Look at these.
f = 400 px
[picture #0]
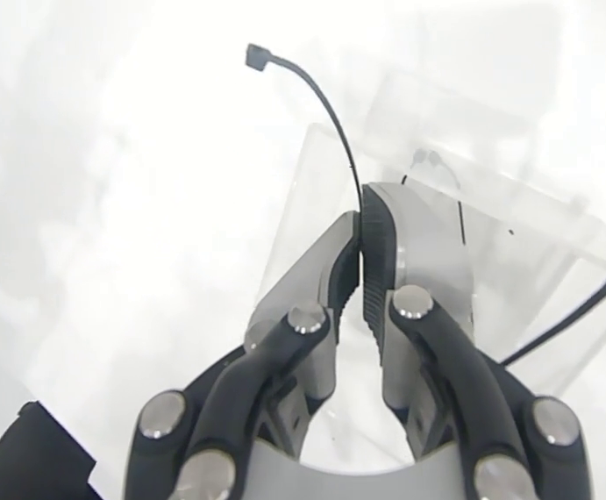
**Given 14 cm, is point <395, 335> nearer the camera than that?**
Yes.

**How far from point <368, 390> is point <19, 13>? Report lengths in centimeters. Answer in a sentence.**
Measured in 3D, the distance from point <19, 13> to point <368, 390> is 24.9 cm.

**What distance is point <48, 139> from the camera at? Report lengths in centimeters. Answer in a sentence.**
Point <48, 139> is at a depth of 22.8 cm.

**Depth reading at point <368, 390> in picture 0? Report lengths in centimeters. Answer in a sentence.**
The camera is separated from point <368, 390> in picture 0 by 18.6 cm.

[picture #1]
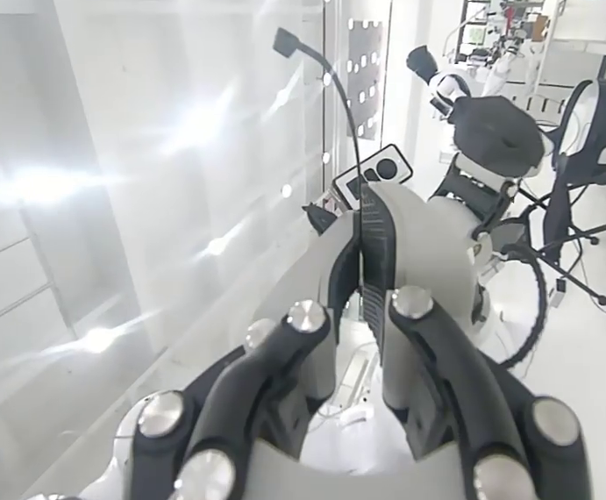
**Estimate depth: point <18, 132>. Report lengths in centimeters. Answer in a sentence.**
Relative to the camera, point <18, 132> sits at a depth of 354.1 cm.

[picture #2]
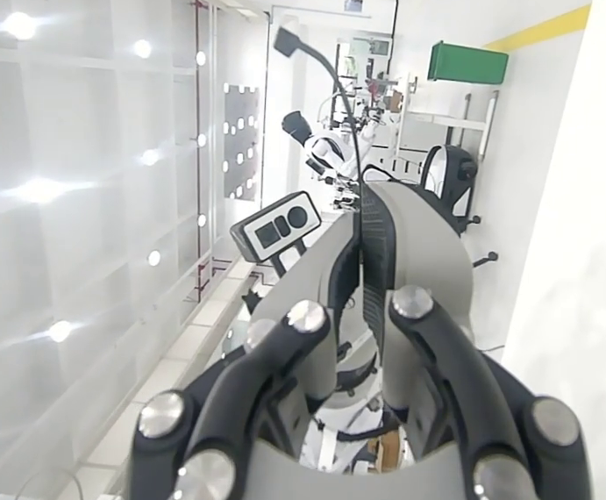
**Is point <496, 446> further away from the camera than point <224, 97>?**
No.

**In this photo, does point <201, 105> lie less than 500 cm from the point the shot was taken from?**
No.

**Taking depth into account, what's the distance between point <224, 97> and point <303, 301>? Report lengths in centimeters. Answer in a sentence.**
As the crow flies, point <224, 97> to point <303, 301> is 780.9 cm.

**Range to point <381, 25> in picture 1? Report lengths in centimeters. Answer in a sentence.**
Point <381, 25> in picture 1 appears at a camera distance of 675.5 cm.

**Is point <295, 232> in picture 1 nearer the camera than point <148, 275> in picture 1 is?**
No.

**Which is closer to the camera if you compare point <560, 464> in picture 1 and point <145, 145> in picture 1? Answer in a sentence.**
Weighing point <560, 464> in picture 1 against point <145, 145> in picture 1 for camera distance, the nearer is point <560, 464> in picture 1.

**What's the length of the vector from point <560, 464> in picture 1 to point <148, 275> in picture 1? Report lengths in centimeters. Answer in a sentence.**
The distance separating point <560, 464> in picture 1 and point <148, 275> in picture 1 is roughly 505.6 cm.

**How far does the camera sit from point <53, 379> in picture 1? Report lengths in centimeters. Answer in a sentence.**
The distance between the lens and point <53, 379> in picture 1 is 444.7 cm.

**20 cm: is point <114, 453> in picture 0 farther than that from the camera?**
Yes.

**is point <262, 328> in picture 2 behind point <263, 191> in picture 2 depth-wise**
No.

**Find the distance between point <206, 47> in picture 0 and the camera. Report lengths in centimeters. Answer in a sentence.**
Along the camera's viewing axis, point <206, 47> in picture 0 is 16.1 cm out.

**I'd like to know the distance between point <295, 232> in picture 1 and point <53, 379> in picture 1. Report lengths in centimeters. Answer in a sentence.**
The straight-line distance between point <295, 232> in picture 1 and point <53, 379> in picture 1 is 430.7 cm.

